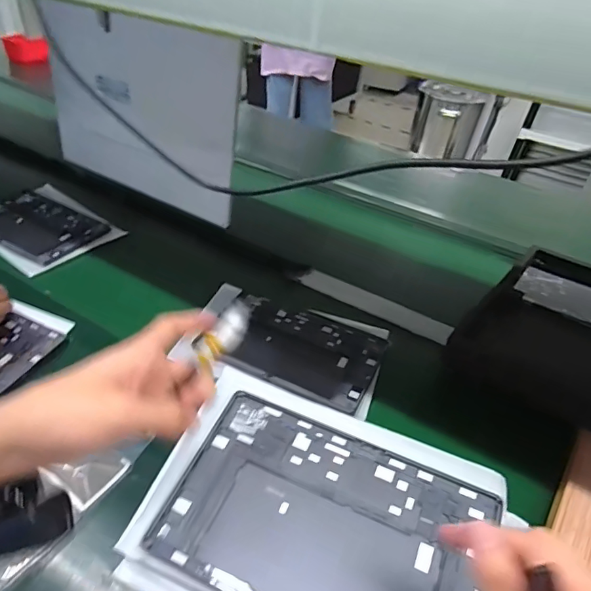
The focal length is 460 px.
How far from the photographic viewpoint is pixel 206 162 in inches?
29.16

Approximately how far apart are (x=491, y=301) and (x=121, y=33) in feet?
2.231

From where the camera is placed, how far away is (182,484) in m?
0.376

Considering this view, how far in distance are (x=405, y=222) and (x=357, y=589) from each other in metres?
0.666

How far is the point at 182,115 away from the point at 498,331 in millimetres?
566

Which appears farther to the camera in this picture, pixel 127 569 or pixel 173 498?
pixel 173 498

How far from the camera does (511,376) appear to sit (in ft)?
2.088

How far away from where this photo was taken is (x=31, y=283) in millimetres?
744

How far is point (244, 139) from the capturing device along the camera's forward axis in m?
2.776

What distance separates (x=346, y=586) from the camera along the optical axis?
0.333m

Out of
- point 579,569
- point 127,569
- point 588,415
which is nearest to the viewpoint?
point 579,569

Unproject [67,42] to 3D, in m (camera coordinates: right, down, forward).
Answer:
(-0.355, -0.385, 0.743)

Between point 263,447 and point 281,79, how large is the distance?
102.44 inches

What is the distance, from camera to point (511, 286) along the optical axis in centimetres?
80.6

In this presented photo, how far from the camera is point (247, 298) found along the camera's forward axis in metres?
0.765

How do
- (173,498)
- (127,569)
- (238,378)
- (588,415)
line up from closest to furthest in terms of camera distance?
(127,569) < (173,498) < (238,378) < (588,415)

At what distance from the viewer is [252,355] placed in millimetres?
664

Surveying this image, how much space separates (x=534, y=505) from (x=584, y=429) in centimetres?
11.8

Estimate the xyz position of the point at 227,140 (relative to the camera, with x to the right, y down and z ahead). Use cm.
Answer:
(-10.5, -22.8, 72.3)

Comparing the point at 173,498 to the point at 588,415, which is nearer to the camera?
the point at 173,498

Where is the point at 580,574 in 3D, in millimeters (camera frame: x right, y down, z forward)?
(134, 133, 214)

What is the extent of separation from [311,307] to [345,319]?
6.0cm
